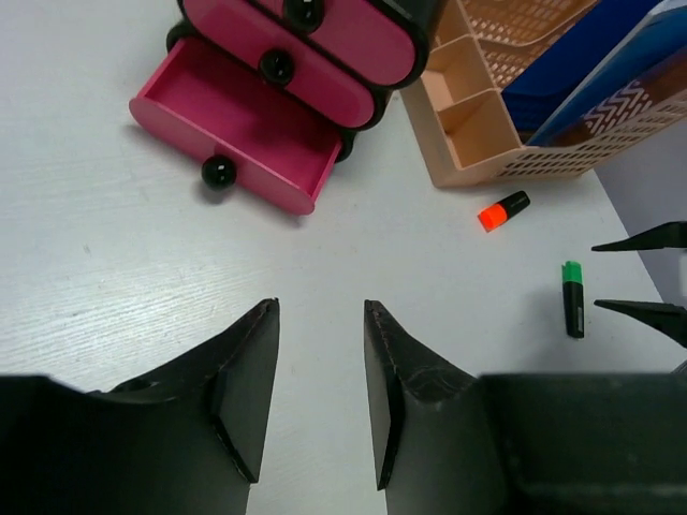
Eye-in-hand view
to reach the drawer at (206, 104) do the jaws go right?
No.
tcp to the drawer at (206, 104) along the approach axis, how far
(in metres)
0.288 m or so.
